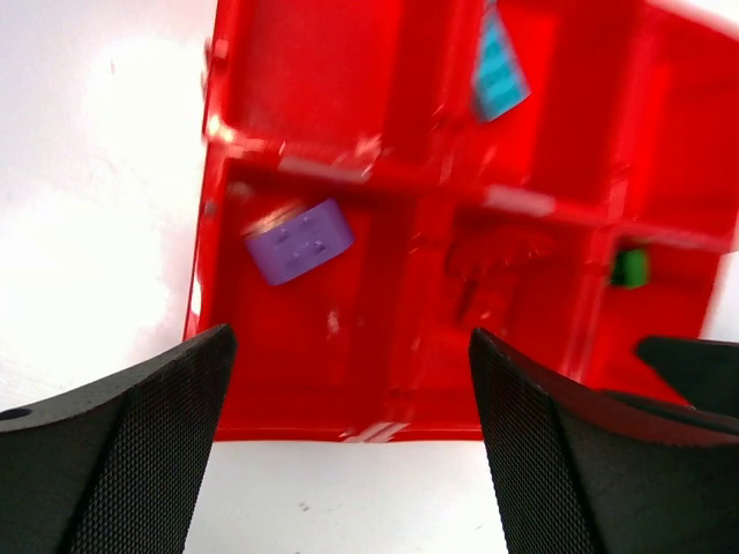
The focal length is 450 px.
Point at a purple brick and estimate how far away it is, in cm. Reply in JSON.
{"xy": [298, 241], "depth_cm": 26.7}
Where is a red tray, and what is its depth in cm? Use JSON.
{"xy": [267, 431], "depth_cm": 27.6}
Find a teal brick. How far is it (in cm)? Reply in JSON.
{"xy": [499, 72], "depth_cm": 29.8}
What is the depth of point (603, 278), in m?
0.292
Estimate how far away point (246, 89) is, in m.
0.280
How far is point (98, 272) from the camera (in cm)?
27.6
